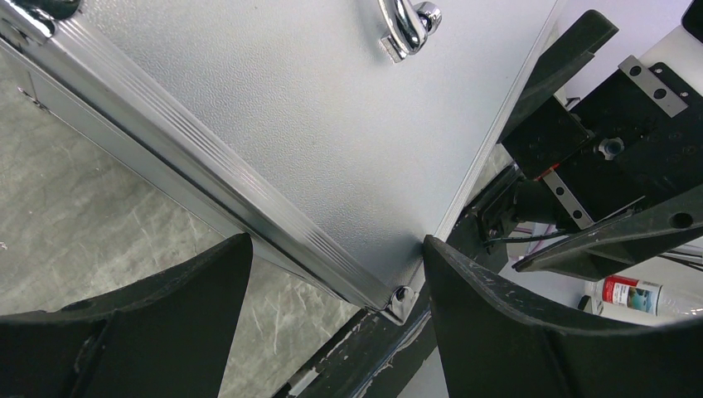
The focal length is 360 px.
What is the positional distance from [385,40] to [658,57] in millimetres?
196

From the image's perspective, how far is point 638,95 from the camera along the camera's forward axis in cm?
21.7

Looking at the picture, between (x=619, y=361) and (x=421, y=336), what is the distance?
1.295 ft

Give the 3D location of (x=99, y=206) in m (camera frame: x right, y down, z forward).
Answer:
(-0.148, 0.003, 0.209)

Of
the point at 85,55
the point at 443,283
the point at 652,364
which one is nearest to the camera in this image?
the point at 652,364

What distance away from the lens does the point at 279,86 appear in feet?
0.34

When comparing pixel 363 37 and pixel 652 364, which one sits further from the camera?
pixel 363 37

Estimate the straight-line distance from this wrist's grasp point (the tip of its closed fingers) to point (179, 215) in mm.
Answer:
140

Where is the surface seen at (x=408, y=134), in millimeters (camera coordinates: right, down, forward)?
(22, -26, 139)

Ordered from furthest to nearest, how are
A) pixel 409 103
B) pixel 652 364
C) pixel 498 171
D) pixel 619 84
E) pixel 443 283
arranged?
1. pixel 498 171
2. pixel 619 84
3. pixel 409 103
4. pixel 443 283
5. pixel 652 364

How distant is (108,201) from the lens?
8.34 inches

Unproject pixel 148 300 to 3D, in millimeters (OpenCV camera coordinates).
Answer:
(-45, 22, 79)

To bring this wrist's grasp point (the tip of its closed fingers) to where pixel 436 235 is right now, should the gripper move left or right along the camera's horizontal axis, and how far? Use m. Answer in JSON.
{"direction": "right", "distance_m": 0.043}

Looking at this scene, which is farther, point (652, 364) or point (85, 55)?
point (85, 55)

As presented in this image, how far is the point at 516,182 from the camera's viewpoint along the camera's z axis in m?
0.50

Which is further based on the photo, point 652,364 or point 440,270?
point 440,270

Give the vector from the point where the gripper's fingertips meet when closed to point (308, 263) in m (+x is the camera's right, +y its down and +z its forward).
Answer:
(-0.008, 0.004, -0.024)

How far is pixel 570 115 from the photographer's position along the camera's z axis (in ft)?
0.79

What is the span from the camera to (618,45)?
0.58 metres

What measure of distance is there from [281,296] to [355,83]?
219mm

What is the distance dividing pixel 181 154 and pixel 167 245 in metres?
0.17

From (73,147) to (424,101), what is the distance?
194 millimetres

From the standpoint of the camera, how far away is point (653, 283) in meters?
0.71

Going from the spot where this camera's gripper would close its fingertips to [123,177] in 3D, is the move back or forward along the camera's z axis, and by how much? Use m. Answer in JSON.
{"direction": "forward", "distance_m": 0.066}

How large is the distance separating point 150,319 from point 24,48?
65 millimetres

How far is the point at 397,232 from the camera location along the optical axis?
13.9cm

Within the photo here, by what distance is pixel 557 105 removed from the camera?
245 mm
